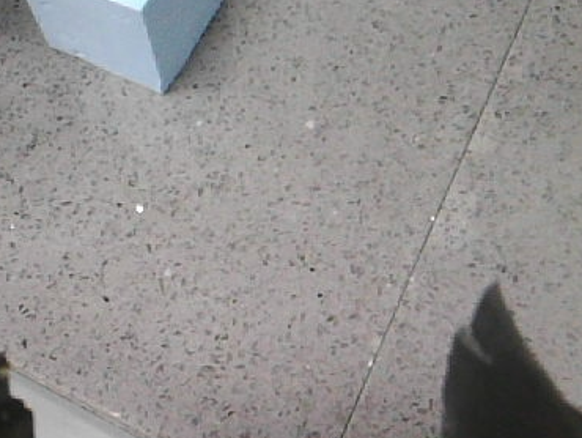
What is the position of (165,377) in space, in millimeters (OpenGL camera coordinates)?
(-47, -59, -288)

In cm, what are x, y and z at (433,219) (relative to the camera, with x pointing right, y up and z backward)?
(5.6, 0.0, -31.3)

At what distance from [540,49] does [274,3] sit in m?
0.116

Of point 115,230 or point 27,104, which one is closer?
point 115,230

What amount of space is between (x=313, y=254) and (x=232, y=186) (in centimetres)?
4.4

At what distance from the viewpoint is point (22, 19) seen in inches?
13.74

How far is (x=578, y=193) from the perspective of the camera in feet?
1.040

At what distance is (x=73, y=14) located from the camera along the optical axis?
305 mm

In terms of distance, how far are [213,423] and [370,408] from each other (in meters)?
0.057

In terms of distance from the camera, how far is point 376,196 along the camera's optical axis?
31.6cm

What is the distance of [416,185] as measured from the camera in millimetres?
318

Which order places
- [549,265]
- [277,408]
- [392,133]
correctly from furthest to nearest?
1. [392,133]
2. [549,265]
3. [277,408]

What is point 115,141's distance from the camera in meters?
0.325

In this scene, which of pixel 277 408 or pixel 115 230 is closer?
pixel 277 408

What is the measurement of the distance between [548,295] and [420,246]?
48 millimetres

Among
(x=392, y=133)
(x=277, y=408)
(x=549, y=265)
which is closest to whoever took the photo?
(x=277, y=408)

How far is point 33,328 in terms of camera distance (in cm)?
29.5

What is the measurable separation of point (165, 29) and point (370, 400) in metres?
0.162

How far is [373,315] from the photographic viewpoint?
0.297 m

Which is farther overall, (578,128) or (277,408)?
(578,128)

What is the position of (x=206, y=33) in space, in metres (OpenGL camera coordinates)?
(-0.038, 0.083, -0.345)

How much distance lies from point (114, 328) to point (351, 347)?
0.090 metres

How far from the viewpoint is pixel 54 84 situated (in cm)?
33.6
